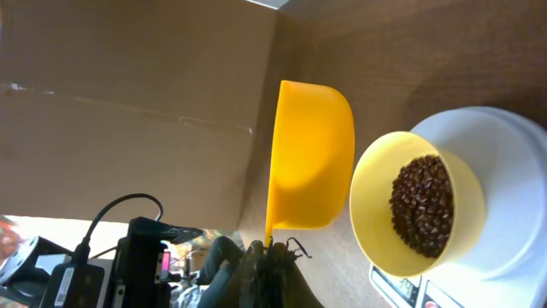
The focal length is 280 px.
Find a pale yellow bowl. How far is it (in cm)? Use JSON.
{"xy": [399, 145], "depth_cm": 25.5}
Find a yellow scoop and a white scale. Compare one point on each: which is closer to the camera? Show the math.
Yellow scoop: pixel (314, 133), depth ~ 9.5 cm
White scale: pixel (497, 278), depth ~ 20.6 cm
Comparison: 9.5 < 20.6
Closer to the camera: yellow scoop
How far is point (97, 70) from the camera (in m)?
0.814
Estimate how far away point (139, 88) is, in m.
0.858
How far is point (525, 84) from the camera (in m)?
0.224
